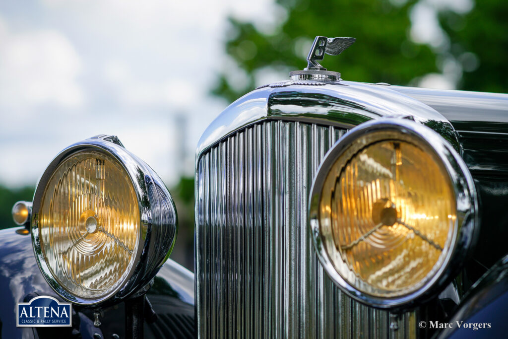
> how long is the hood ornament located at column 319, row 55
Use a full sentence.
The true length of the hood ornament located at column 319, row 55, not its pixel size, is 0.13 metres.
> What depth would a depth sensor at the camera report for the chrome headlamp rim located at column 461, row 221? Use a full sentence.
The distance from the camera to the chrome headlamp rim located at column 461, row 221 is 1.02 metres.
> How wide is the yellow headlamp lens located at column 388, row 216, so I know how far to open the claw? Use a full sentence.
Measured across, the yellow headlamp lens located at column 388, row 216 comes to 0.21 metres.
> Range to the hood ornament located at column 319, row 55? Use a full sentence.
Measured from the camera, the hood ornament located at column 319, row 55 is 1.45 metres away.
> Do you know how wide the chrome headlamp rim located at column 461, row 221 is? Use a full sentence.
The width of the chrome headlamp rim located at column 461, row 221 is 0.23 metres.
